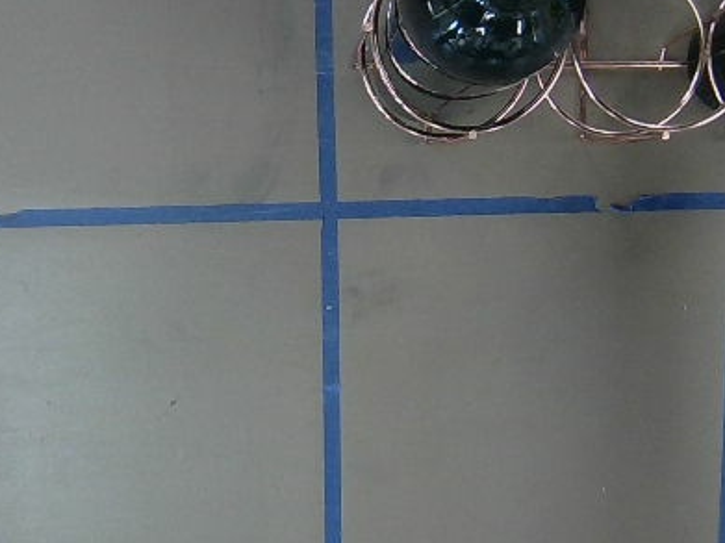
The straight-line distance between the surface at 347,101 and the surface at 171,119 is ten centimetres.
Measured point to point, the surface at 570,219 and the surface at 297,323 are seventeen centimetres apart.
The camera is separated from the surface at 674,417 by fifty-one centimetres.
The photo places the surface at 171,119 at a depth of forty-seven centimetres.
